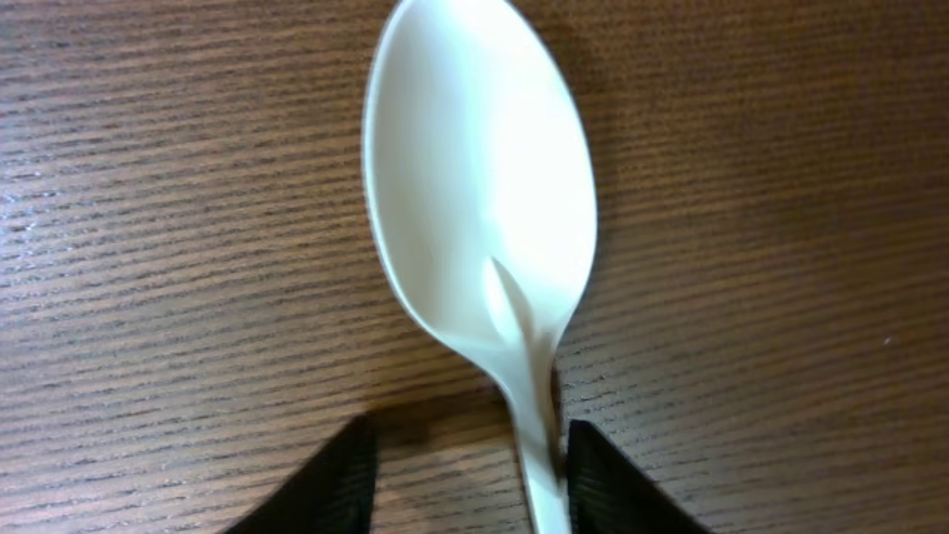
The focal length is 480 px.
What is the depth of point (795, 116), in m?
0.096
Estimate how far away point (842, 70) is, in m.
0.096
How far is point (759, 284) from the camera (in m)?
0.103
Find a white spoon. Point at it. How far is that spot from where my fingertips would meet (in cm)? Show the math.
Where the fingertips would meet: pixel (469, 442), depth ≈ 9.5 cm
White spoon: pixel (482, 198), depth ≈ 8.7 cm
Forward = object depth - fingertip depth = 8.7 - 9.5 = -0.8 cm
Right of the fingertips ≈ 0.2 cm
Down from the fingertips ≈ -4.7 cm
Straight-line distance = sqrt(forward^2 + right^2 + down^2) = sqrt((-0.8)^2 + 0.2^2 + (-4.7)^2) = 4.8 cm
